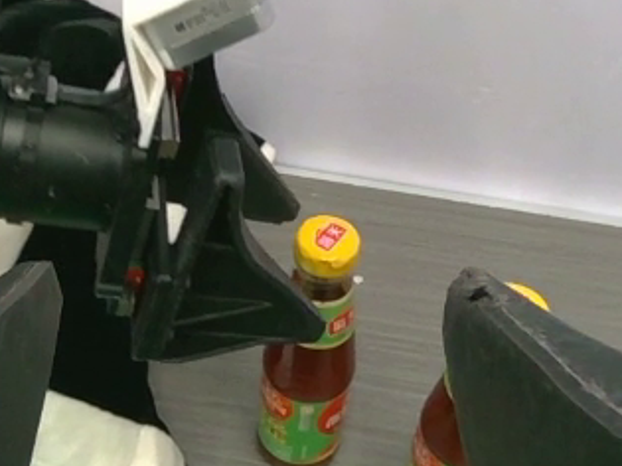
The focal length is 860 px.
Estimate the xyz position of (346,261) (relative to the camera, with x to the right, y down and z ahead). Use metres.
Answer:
(0.016, 0.013, 0.418)

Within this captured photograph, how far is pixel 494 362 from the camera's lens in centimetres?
12.2

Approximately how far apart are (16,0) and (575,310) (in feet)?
1.528

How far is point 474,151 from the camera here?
28.71 inches

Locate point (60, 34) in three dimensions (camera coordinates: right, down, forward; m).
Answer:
(-0.168, -0.133, 0.555)

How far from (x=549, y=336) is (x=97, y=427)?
0.394 m

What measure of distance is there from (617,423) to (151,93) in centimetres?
23.5

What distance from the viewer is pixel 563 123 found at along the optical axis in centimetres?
70.0

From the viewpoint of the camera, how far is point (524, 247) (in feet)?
2.303

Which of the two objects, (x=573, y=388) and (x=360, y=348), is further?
(x=360, y=348)

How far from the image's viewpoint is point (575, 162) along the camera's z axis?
2.382 feet

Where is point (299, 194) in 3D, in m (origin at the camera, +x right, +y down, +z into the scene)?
(-0.011, -0.033, 0.723)

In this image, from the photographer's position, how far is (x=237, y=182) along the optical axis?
0.291 m

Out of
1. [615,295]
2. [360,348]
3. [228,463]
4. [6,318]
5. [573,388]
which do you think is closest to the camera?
[573,388]

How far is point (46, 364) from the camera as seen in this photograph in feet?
0.482

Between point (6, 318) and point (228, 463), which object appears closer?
point (6, 318)

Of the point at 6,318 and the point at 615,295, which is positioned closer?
the point at 6,318

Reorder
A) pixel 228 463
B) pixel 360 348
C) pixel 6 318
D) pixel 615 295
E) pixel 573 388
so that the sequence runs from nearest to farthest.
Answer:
pixel 573 388 < pixel 6 318 < pixel 228 463 < pixel 360 348 < pixel 615 295

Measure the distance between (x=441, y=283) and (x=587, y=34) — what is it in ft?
0.710

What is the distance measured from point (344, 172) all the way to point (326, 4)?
16.4 cm

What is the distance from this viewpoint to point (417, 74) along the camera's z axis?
68.4 centimetres

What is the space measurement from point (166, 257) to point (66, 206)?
0.137 ft

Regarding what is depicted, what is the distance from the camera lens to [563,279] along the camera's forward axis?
0.683 metres
